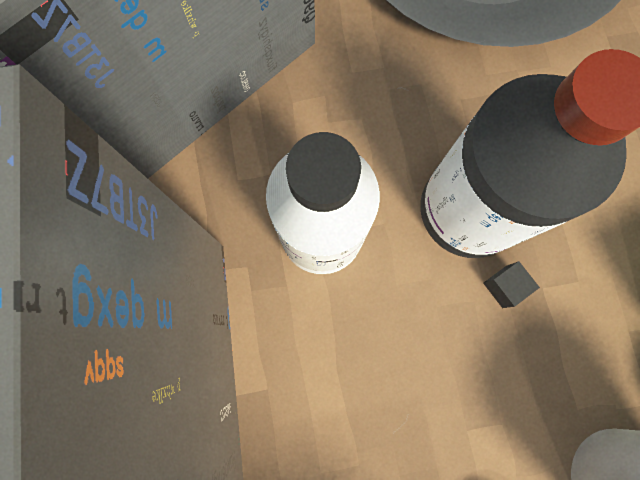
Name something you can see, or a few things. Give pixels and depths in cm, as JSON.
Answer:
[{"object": "cube", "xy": [511, 285], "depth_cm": 28.7}]

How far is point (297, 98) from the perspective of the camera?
331 mm

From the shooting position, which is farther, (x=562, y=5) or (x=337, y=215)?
(x=562, y=5)

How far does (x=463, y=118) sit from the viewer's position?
32.9 cm

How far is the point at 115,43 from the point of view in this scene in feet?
0.684

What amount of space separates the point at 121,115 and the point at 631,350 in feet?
1.094

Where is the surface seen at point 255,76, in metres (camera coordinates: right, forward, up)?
(-0.043, 0.316, 0.109)

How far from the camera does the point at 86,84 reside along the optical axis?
21.5cm

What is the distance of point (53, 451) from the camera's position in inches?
3.73

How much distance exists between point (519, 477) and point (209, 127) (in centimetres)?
29.7

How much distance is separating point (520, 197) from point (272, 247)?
0.533 feet

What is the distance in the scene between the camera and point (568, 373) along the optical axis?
296mm

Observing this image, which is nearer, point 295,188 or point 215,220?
point 295,188

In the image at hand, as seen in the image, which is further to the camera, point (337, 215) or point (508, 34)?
point (508, 34)

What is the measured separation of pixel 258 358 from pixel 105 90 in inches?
6.87

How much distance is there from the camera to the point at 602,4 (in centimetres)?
32.2

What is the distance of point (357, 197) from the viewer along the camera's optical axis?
0.675 feet

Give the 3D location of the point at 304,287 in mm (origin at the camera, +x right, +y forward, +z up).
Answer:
(-10, 306, -31)
